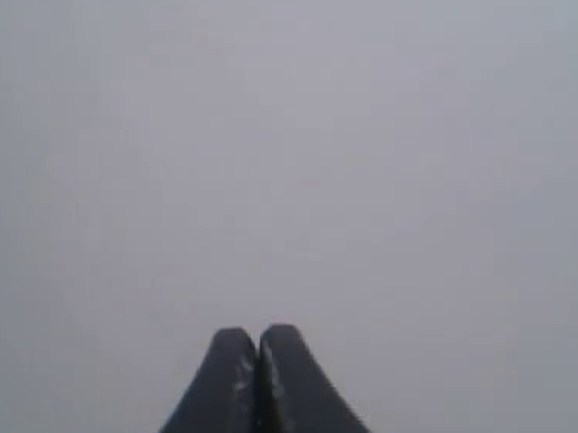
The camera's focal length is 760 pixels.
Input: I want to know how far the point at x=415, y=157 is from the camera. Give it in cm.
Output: approximately 50.2 centimetres
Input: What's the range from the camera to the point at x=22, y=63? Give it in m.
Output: approximately 0.478 metres
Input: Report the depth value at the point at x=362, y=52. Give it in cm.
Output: approximately 48.6 centimetres
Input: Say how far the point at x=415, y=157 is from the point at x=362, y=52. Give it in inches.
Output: approximately 3.0 inches
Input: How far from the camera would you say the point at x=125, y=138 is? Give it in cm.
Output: approximately 49.1 centimetres
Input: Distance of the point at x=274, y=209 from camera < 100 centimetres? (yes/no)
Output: yes
